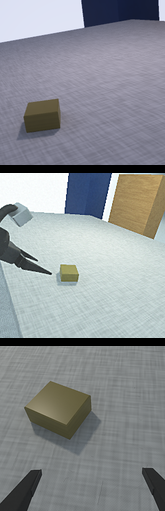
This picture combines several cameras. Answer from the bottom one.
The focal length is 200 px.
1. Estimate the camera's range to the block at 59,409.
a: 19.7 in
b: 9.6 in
b
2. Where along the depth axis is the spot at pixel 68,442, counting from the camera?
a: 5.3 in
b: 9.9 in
b
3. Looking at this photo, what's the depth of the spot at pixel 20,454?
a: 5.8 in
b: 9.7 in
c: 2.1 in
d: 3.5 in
b
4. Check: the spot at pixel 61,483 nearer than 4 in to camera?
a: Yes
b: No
b
